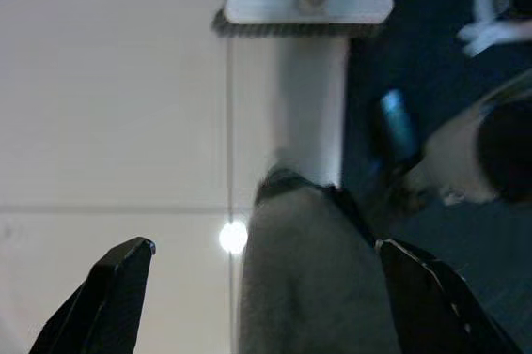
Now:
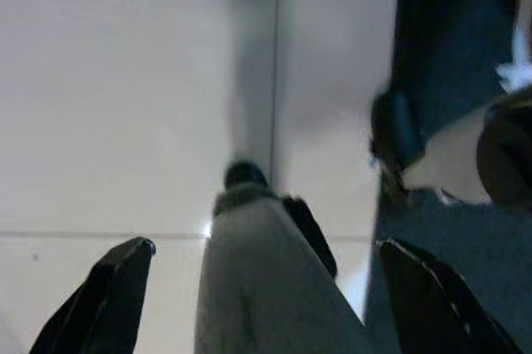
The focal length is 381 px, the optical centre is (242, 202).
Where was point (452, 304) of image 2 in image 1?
on the gripper
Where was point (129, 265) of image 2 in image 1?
on the gripper
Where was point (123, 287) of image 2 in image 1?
on the gripper
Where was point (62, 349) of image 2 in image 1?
on the gripper
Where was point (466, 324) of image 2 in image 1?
on the gripper
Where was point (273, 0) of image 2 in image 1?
out of view
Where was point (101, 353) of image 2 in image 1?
on the gripper
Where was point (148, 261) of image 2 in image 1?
on the gripper
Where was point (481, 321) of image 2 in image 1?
on the gripper
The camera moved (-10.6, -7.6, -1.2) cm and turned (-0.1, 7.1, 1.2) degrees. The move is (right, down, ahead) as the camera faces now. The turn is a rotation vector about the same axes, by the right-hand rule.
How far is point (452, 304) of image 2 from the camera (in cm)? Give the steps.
Same point in image 1: it moves with the camera, so can't triangulate
Estimated depth ≈ 7.8 cm
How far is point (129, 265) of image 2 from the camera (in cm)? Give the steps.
Same point in image 1: it moves with the camera, so can't triangulate
Estimated depth ≈ 9.3 cm
